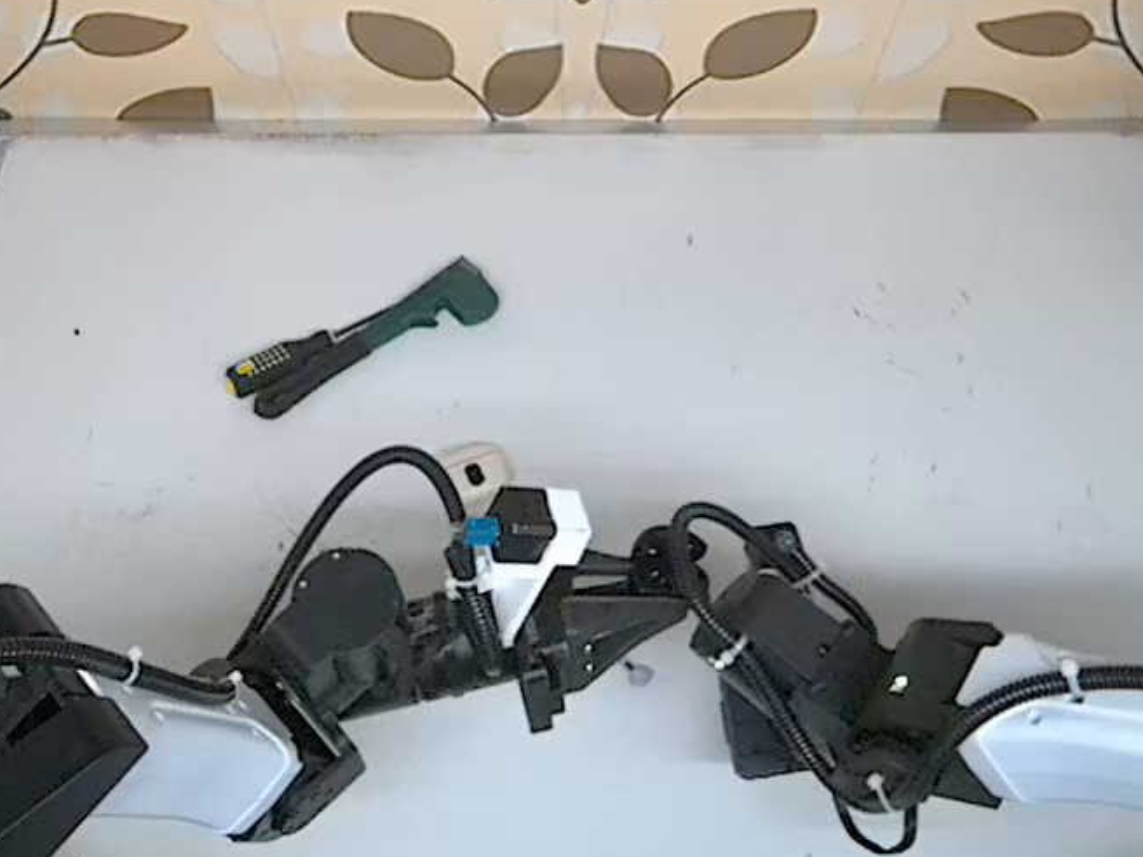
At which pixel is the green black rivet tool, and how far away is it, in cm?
(462, 296), 108.6 cm
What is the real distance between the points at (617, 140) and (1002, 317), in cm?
38.8
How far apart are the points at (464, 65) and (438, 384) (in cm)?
31.9
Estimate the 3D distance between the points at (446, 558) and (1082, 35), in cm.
85.1
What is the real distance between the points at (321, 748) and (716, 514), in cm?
25.8
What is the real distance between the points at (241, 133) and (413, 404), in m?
0.36
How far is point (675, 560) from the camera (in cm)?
69.5
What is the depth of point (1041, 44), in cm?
118.7
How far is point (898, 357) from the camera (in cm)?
106.0
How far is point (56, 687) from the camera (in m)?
0.51
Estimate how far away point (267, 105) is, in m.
1.24
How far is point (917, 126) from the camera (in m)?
1.26
